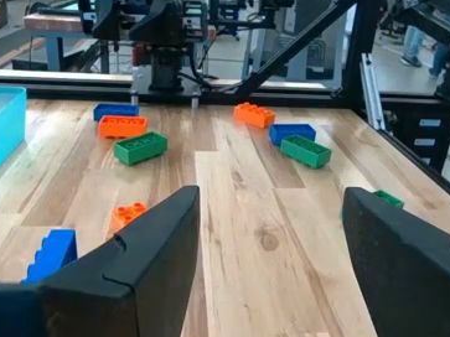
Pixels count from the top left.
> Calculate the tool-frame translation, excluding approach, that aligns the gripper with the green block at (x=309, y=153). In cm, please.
right: 7.9 and down: 14.9
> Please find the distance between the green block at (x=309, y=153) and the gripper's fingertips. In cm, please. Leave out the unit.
44.0
